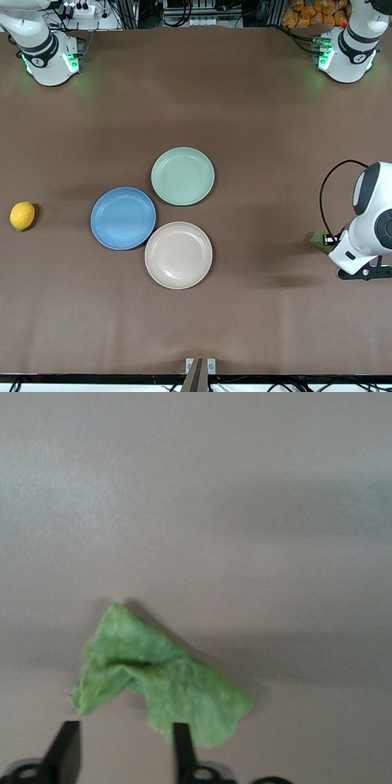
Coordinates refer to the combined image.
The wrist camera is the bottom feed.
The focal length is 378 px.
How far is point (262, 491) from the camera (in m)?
0.22
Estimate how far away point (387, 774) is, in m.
0.26
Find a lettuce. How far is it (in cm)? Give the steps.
Location: (156, 680)
Edges: (85, 647), (222, 742)
Apparent span = √((222 - 85)² + (742 - 647)²) = 167 px
Actual span ≈ 10.9 cm
Depth = focal length · actual span / apparent span = 378 · 10.9 / 167 = 24.7 cm
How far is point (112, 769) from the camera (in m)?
0.29
